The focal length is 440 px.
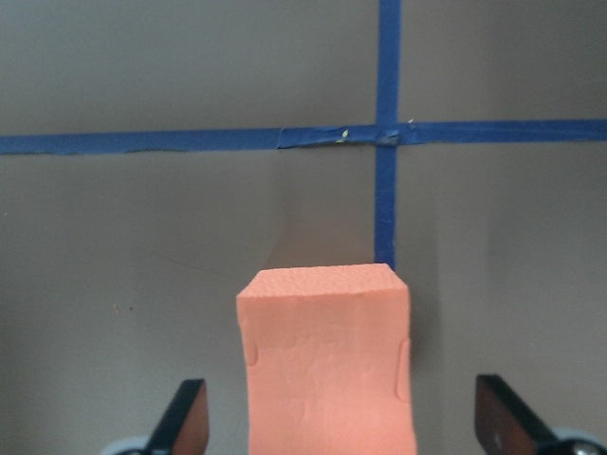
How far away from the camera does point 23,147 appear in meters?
0.21

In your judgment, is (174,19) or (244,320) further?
(174,19)

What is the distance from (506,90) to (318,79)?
84 mm

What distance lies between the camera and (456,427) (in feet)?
0.68

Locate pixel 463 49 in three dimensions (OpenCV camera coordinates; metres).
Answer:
(0.071, -0.080, 0.196)

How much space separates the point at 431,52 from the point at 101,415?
23.3 centimetres

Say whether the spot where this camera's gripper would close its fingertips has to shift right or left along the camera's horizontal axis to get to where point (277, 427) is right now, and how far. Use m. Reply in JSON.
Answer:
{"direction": "left", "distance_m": 0.022}

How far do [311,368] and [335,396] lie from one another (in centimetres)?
1.3

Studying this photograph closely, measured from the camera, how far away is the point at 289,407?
0.15m

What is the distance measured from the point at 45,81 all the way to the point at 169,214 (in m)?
0.09

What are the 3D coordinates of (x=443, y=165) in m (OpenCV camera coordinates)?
(0.063, -0.029, 0.200)

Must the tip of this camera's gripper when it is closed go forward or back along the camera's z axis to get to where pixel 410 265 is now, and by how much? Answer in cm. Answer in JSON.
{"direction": "forward", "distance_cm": 4.3}

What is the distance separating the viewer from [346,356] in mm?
147

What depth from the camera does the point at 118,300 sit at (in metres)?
0.21

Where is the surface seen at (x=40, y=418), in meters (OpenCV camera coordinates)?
(-0.131, 0.094, 0.217)

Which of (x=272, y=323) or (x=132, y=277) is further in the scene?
(x=132, y=277)

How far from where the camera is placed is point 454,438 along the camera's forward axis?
20.9cm

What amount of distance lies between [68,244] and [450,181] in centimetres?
18.2

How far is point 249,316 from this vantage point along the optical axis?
148 mm

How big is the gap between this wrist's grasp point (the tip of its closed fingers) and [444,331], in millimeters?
70

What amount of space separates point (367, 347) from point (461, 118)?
0.11 meters

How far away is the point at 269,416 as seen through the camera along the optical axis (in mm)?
150

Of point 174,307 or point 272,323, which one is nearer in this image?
point 272,323

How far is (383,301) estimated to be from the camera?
0.15 meters

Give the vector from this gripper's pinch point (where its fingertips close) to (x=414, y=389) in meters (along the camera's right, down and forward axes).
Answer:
(0.040, 0.018, 0.048)
